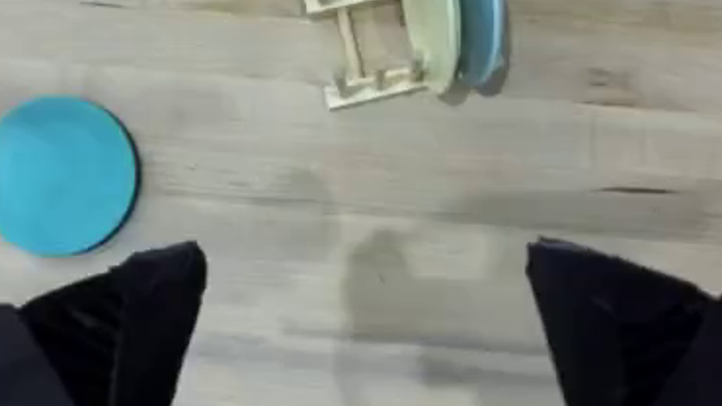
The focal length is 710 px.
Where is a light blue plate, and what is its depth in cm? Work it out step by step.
Location: (55, 170)
Endpoints: (57, 96), (57, 254)
Apparent size = 254 - 96 = 158 px
Physical size ≈ 11.3 cm
Depth = focal length × physical size / apparent size = 710 × 11.3 / 158 = 50.8 cm
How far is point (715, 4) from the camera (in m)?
0.503
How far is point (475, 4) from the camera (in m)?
0.415
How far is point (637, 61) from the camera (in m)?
0.504
